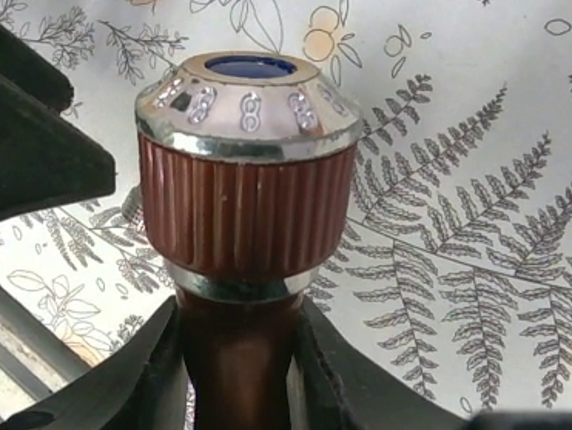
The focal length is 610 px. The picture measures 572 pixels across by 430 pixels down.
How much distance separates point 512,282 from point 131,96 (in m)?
0.146

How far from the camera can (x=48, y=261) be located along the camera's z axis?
242 mm

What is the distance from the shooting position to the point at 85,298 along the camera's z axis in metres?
0.235

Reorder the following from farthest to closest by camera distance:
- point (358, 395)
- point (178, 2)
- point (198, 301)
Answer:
point (178, 2), point (198, 301), point (358, 395)

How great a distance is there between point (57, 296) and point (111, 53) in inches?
3.93

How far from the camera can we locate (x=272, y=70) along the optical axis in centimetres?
10.0

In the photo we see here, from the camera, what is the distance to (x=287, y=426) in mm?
116

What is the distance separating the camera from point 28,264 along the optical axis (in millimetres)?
246

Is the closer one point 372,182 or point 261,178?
point 261,178

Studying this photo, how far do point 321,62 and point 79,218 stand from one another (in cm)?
11.2

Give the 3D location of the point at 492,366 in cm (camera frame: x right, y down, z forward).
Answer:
(6.1, 4.5, 18.2)

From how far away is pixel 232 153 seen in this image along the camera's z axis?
0.086m

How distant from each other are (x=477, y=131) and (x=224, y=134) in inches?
4.59

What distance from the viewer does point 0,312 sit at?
0.253 meters

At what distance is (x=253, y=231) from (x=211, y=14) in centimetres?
14.1

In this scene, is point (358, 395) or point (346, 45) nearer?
point (358, 395)

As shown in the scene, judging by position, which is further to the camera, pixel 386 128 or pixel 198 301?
pixel 386 128

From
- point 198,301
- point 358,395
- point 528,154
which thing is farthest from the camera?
point 528,154

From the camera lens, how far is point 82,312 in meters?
0.236

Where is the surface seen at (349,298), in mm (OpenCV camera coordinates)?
(20, 27, 197)

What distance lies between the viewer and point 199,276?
0.100m

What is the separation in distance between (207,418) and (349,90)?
0.119 meters

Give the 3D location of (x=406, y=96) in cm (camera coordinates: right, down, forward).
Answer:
(3.6, -3.6, 18.9)
